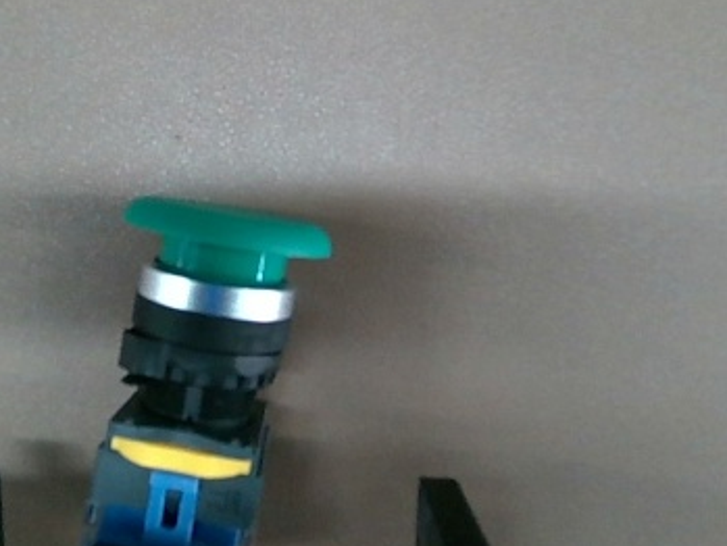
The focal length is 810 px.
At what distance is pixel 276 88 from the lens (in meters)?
0.166

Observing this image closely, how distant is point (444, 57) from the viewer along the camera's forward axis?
0.551ft

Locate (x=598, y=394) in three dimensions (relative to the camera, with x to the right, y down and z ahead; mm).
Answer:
(48, 25, 177)

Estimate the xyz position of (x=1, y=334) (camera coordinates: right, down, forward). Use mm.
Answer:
(-77, 13, 166)

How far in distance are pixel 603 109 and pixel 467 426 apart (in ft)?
0.235

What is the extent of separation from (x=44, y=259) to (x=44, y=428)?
0.036 m

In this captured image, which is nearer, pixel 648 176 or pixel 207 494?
pixel 207 494

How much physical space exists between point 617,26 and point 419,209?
0.183 feet

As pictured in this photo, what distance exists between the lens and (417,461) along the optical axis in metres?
0.175

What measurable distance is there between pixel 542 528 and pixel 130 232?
107mm

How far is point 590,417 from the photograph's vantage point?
0.177 metres

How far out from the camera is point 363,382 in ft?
0.568

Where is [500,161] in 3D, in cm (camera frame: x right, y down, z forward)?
(2.8, -2.3, 17.1)

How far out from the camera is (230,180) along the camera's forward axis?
16.7 cm

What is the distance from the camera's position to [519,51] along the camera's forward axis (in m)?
0.169

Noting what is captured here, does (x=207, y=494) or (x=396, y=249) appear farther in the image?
(x=396, y=249)

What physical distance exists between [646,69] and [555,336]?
5.9cm

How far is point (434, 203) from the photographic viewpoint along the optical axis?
17.1 centimetres

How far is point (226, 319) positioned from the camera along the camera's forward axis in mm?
139

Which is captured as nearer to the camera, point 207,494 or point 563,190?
point 207,494
